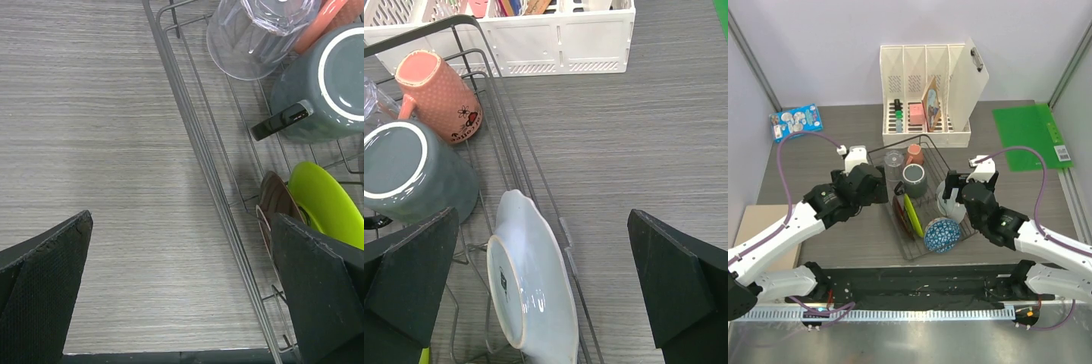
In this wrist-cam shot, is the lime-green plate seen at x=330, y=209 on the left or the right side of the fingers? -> Right
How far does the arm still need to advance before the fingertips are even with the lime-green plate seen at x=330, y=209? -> About 0.040 meters
